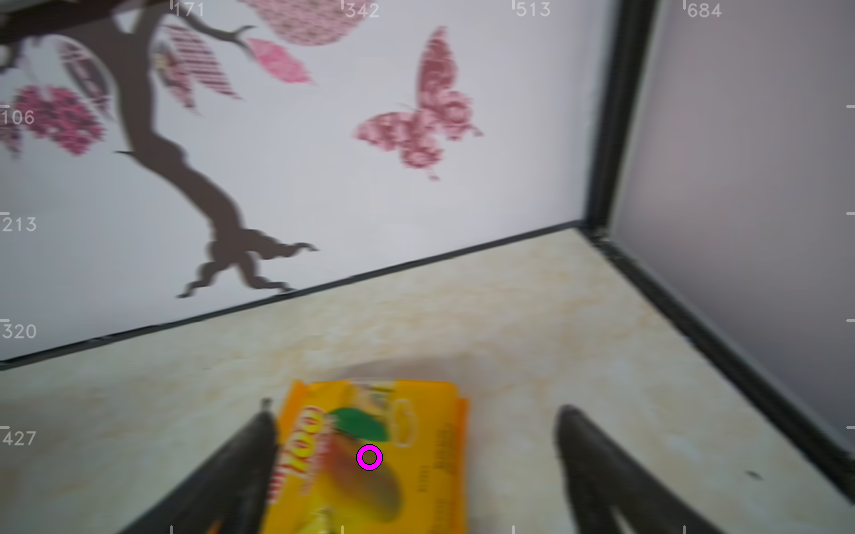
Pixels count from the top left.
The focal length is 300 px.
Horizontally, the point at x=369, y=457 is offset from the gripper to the left.
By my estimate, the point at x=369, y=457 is 23.9 cm from the camera.
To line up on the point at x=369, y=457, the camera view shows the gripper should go down.
